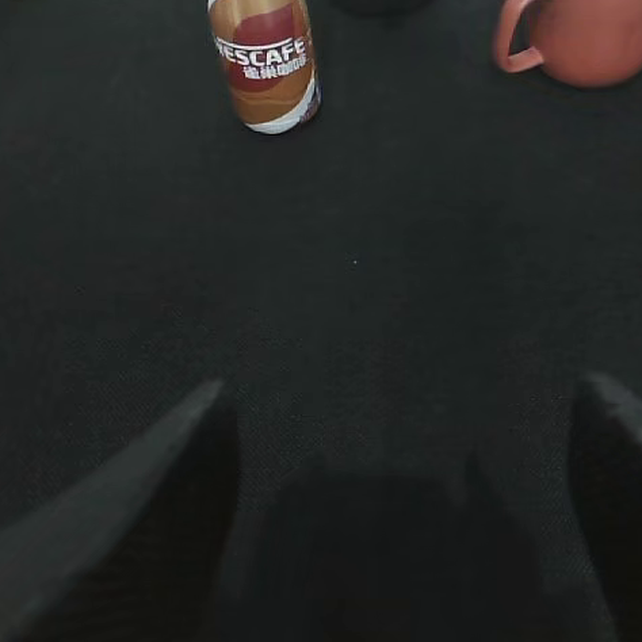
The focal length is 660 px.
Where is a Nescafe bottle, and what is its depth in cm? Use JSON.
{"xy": [260, 60], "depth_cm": 25.9}
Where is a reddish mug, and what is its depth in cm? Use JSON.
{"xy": [585, 31], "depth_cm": 27.9}
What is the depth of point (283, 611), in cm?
18.2
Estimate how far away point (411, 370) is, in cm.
22.6
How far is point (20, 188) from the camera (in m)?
0.29
